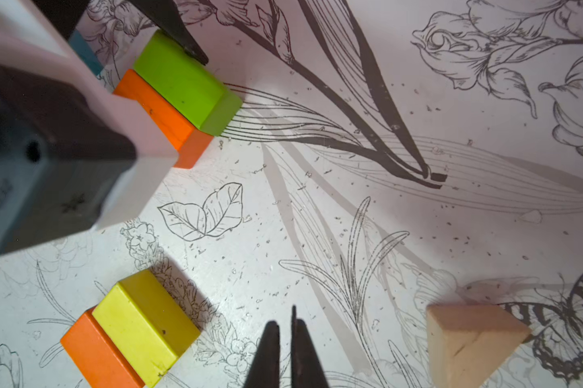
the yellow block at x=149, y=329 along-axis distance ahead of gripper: 5.0 centimeters
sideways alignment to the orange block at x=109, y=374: left: 11.2 centimeters
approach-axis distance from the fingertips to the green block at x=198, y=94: 10.7 centimeters
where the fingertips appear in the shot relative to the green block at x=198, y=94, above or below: below
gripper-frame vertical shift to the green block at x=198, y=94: up: 5.9 centimeters
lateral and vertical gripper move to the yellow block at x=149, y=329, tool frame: left: 8.4 centimeters and down: 6.4 centimeters
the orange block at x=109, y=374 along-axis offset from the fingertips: 4.1 centimeters
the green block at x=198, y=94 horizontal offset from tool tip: left: 5.3 centimeters
